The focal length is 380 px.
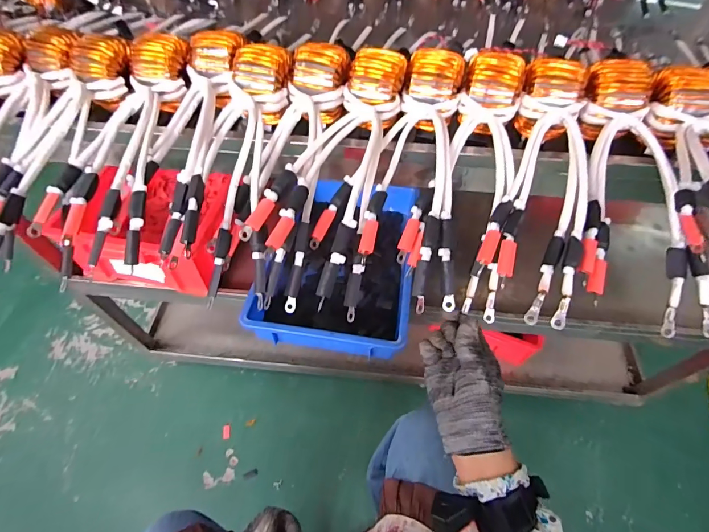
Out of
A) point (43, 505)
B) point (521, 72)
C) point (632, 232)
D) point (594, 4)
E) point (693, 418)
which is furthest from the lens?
point (693, 418)

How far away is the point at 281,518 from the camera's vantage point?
383 millimetres

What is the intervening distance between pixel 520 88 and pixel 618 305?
650 millimetres

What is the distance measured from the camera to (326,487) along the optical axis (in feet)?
3.570

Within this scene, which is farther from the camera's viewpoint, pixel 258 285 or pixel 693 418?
pixel 693 418

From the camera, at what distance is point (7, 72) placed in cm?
46.0

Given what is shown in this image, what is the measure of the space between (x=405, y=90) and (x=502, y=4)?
44.9cm

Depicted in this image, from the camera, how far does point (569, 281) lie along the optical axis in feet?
1.181

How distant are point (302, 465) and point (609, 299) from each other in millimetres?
933

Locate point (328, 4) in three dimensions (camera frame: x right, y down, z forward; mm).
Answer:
(-51, -509, 740)

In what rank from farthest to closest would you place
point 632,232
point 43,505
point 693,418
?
point 693,418
point 43,505
point 632,232

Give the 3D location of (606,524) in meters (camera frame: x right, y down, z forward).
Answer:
(0.709, 0.728, 1.071)

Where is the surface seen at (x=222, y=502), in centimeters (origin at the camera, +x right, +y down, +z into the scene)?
(-37.0, 66.1, 106.4)

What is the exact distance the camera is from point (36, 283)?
1.404 meters

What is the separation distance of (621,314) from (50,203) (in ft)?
3.370

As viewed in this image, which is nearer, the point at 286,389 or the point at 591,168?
the point at 591,168

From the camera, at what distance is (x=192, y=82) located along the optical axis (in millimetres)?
463

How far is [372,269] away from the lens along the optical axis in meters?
0.792

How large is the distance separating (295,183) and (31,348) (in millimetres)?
1379

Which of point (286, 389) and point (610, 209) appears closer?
point (610, 209)

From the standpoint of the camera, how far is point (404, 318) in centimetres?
67.7

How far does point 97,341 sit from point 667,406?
198.1 cm

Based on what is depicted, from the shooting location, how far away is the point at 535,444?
3.739ft
